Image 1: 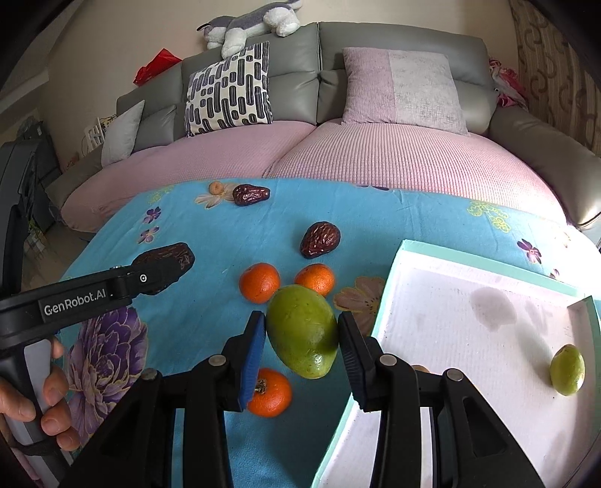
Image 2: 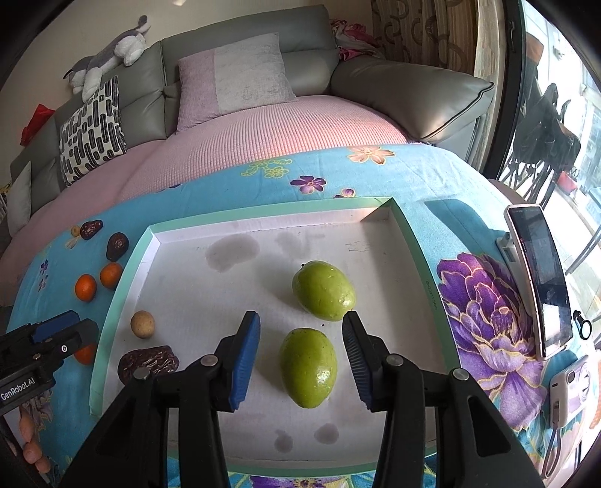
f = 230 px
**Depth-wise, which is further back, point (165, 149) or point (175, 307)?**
Point (165, 149).

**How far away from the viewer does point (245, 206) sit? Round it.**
Approximately 28 centimetres.

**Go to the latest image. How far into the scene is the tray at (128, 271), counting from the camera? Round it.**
Approximately 20 centimetres.

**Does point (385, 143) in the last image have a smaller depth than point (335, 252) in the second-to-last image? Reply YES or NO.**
NO.

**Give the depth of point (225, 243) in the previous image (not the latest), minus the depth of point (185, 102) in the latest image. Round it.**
-29 centimetres.

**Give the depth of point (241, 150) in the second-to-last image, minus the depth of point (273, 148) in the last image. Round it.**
13 centimetres.

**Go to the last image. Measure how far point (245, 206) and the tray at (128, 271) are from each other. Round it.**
Approximately 16 centimetres.

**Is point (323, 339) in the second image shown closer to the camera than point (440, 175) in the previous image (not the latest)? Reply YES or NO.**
YES.

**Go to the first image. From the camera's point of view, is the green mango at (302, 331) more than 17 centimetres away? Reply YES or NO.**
NO.

